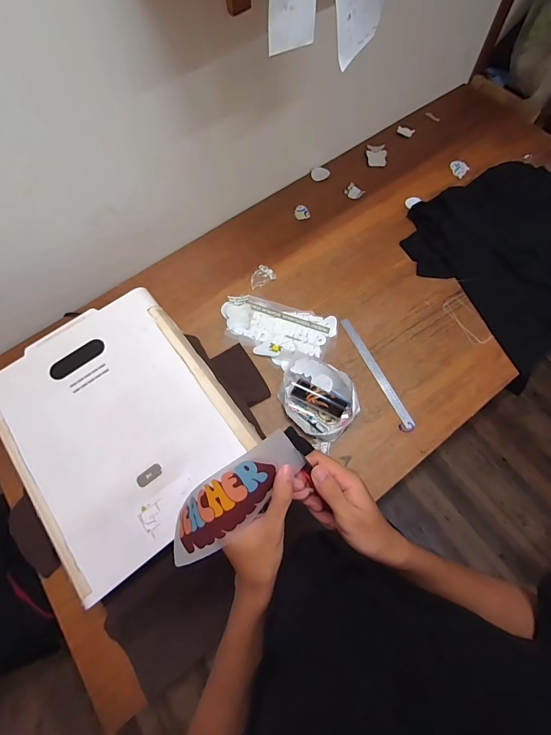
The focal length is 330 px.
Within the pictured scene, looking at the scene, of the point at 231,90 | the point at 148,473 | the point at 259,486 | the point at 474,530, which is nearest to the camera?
the point at 259,486

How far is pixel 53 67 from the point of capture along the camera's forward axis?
0.680m

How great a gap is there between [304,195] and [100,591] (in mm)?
1170

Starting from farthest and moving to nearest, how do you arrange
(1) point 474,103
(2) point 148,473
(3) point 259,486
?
1. (1) point 474,103
2. (2) point 148,473
3. (3) point 259,486

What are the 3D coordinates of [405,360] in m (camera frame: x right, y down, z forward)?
(0.345, -0.018, 0.885)

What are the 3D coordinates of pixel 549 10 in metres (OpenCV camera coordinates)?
(0.890, -1.157, 1.084)

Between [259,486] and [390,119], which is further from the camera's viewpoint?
[390,119]

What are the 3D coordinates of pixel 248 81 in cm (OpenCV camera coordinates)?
(-6.6, -69.5, 81.1)

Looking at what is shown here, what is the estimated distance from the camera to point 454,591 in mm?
365

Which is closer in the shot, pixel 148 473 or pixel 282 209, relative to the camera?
pixel 148 473

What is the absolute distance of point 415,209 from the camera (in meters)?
1.045

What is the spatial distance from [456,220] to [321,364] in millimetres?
621

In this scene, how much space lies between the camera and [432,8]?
1115mm

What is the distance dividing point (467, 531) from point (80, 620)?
1.487 m

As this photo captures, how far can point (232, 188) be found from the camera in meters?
1.026

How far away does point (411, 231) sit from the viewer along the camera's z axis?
3.419 ft

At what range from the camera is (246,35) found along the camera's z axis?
0.728 meters

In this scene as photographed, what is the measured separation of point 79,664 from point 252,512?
67.8 centimetres

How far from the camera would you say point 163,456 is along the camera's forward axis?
25.37 inches

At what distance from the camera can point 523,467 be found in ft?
5.162

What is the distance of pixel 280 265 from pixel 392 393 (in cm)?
49.6

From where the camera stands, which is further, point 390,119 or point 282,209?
point 390,119

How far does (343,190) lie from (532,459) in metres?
1.499
